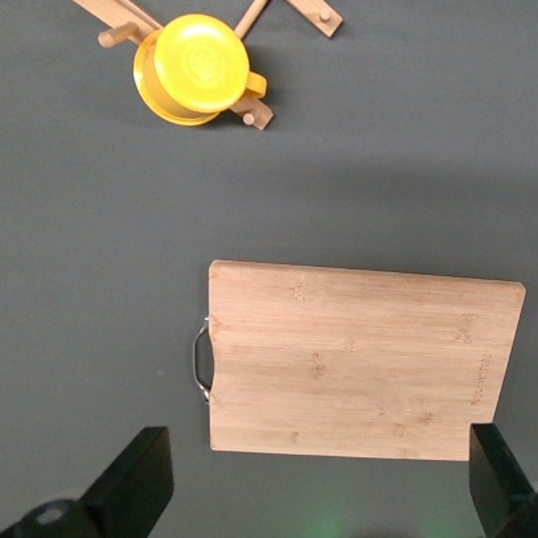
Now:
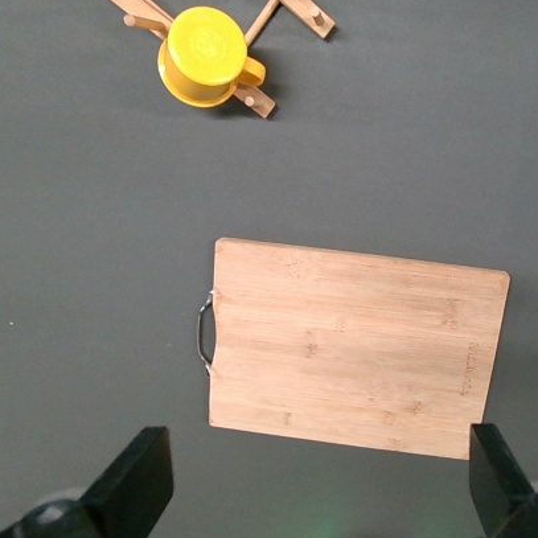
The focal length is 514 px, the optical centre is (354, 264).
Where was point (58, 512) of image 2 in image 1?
on the gripper
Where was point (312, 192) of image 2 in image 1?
[316, 208]
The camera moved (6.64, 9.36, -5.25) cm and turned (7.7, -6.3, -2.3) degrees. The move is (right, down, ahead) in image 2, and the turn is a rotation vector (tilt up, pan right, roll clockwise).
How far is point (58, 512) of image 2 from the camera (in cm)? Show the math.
In image 1: it moves with the camera, so can't triangulate
Depth by eye ≈ 10.5 cm
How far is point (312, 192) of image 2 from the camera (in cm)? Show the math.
In image 1: (316, 208)
Lens distortion: small
Without the rotation = (316, 208) rotated by (-7.7, 6.3, 2.3) degrees = (374, 277)
Shift in y = 277 - 192 = 85 px
Pixels from centre = 277 - 264 = 13 px
Depth = (focal length × move down - pixels from centre × move ahead) / shift = (514 × 9.36 - 13 × (-5.25)) / 85 = (4811.04 - (-68.25)) / 85 = 4879.29 / 85 = 57.4 cm
